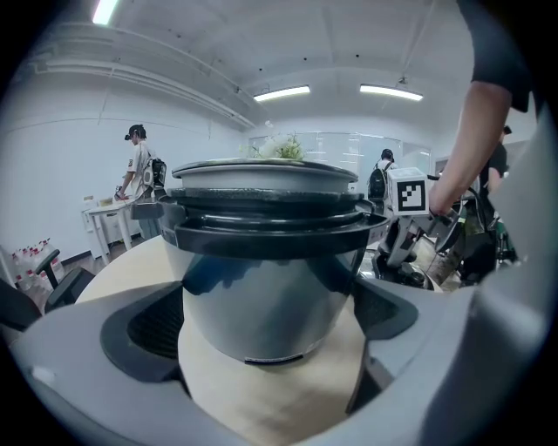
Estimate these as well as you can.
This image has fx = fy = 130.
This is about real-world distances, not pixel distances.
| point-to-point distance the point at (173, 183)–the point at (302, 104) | 4.02 metres. |
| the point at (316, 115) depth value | 3.04 metres. |
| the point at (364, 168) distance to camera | 2.97 metres. |
